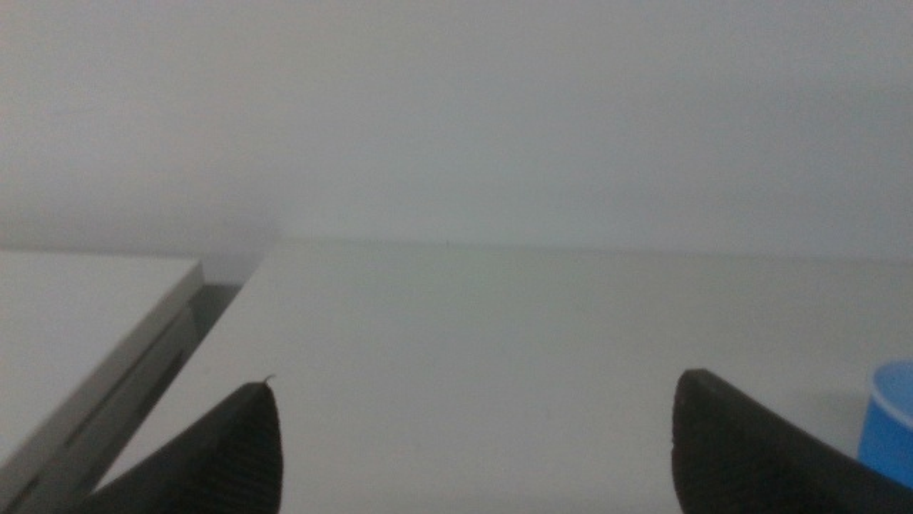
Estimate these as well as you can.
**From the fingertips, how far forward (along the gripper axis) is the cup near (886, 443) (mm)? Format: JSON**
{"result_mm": 156}

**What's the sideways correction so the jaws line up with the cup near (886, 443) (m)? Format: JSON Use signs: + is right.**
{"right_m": 0.205}

